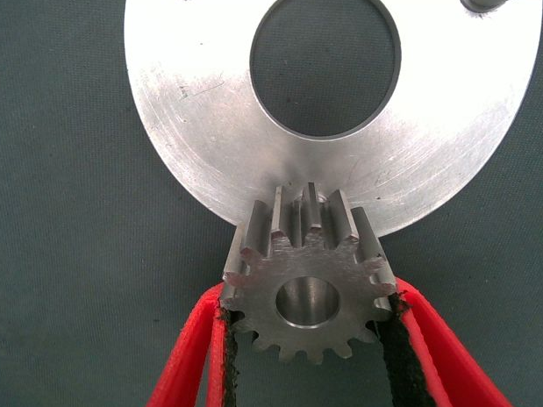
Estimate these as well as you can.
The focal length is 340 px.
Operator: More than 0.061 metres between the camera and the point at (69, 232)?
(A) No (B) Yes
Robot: B
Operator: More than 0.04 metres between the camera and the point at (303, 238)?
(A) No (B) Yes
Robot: B
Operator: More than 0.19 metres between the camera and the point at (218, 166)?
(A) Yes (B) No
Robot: B
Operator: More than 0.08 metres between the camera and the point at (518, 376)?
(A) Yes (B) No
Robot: A
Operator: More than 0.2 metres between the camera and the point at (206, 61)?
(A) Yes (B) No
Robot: B
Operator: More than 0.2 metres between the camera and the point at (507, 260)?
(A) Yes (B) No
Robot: B
